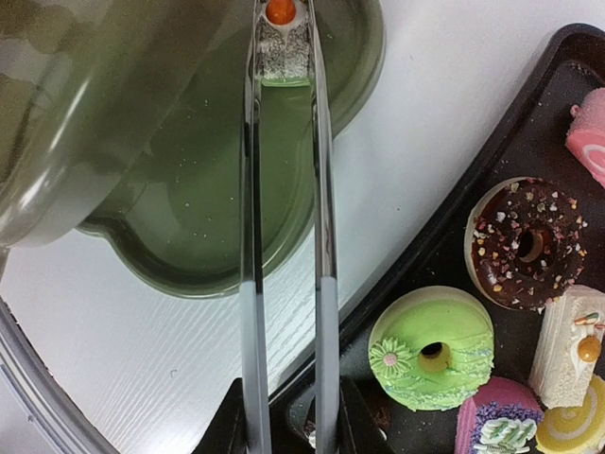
- the chocolate donut at pixel [525, 244] in-plane fingertip correction (millimetres; use signs: + is right and up): 121, 18
- sideways and up-down gripper shift to the black tray at pixel [444, 246] (millimetres; positive means right and up): 82, 6
